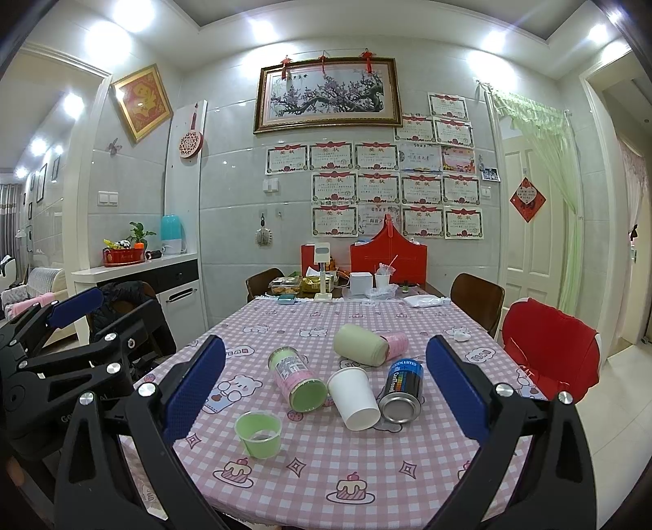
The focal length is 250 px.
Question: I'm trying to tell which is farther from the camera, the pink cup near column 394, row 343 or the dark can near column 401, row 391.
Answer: pink cup

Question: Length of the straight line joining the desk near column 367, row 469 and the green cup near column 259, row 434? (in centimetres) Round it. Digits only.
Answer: 16

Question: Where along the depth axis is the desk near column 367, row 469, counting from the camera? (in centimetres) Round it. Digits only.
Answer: 24

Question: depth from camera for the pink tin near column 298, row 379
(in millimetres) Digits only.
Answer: 358

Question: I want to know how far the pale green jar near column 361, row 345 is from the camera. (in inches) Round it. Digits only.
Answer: 20

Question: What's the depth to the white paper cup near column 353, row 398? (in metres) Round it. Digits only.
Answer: 0.32

